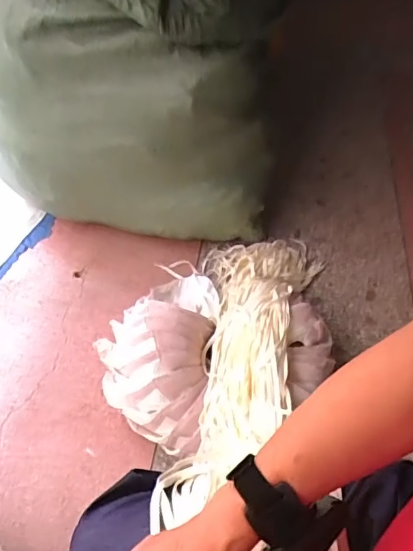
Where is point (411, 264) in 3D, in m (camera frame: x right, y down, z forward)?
(0.538, -0.029, 1.231)

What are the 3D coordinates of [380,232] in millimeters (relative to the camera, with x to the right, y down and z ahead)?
(504, -124, 1362)

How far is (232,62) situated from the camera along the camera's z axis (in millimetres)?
1049

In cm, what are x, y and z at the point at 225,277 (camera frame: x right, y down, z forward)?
(4.7, 0.5, 115.8)

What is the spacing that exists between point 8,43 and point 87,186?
0.329m

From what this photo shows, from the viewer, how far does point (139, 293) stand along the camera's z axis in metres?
1.147

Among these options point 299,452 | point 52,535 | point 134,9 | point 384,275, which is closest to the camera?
point 299,452

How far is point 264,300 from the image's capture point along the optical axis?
95.3 cm

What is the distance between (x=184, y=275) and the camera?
1.190 metres

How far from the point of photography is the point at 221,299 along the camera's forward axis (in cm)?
106.1

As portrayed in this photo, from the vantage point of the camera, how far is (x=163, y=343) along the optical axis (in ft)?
2.817

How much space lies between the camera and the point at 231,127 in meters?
1.073

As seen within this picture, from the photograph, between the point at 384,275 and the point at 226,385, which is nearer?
the point at 226,385

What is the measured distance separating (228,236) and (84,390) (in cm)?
51.9

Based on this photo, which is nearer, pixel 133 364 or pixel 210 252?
pixel 133 364

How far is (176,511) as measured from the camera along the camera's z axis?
43.7 centimetres

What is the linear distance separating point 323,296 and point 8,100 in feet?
2.807

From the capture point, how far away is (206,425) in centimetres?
78.9

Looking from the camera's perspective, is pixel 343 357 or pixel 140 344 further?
pixel 343 357

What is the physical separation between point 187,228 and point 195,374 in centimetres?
46.4

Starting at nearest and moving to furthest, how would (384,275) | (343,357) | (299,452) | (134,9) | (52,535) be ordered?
(299,452)
(52,535)
(134,9)
(343,357)
(384,275)

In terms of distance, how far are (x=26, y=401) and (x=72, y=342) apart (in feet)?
0.523

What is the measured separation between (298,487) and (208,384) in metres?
0.555
